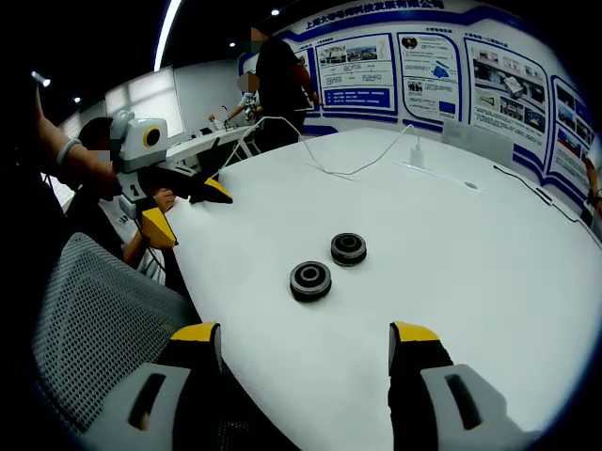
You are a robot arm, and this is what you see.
Input: Distance from camera: which is greater, point (232, 324) or point (335, 219)?
Output: point (335, 219)
Input: Does point (184, 124) or point (293, 340) sit farther from the camera?
Output: point (184, 124)
Input: Range to point (298, 343)? A rough figure will do.
Output: 158 mm
Input: Estimate the distance from the camera to point (182, 130). A rough figure will do.
Output: 3091 mm
Input: What's the range from the camera to point (224, 76)? A rough figure will do.
Output: 3021 mm
